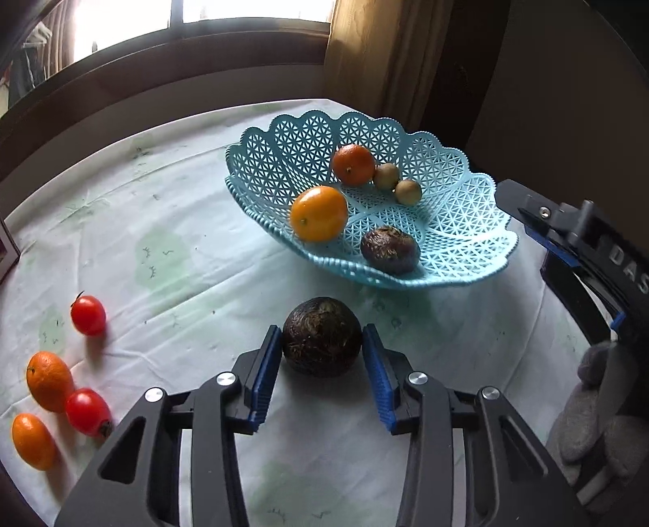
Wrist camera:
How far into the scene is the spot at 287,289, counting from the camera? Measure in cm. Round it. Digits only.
15
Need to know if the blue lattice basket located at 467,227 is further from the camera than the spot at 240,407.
Yes.
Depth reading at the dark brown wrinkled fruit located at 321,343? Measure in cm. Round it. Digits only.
11
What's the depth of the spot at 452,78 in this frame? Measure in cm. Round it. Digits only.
104
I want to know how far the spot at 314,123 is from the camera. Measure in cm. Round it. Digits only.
22
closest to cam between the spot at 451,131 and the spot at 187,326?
spot at 187,326
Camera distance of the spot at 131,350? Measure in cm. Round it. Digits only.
11
